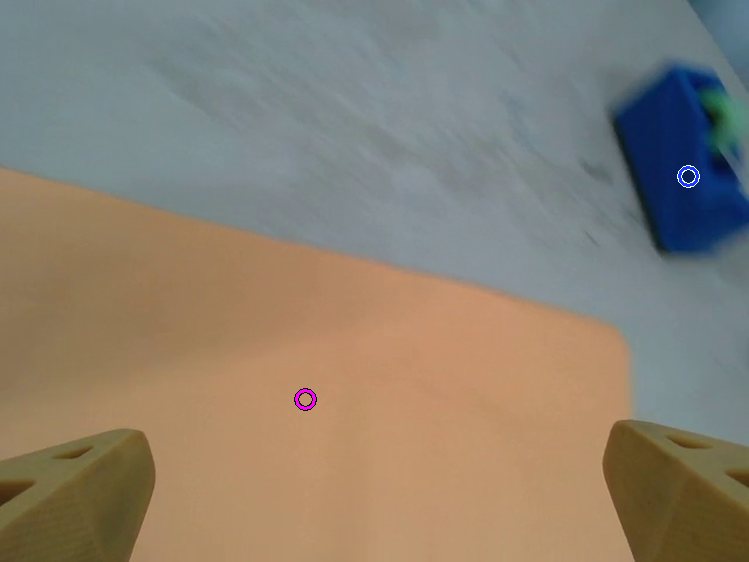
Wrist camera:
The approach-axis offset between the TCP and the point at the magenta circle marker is 12.2 centimeters.
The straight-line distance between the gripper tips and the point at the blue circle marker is 38.8 centimeters.
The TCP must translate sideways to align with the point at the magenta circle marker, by 3.7 centimeters left.
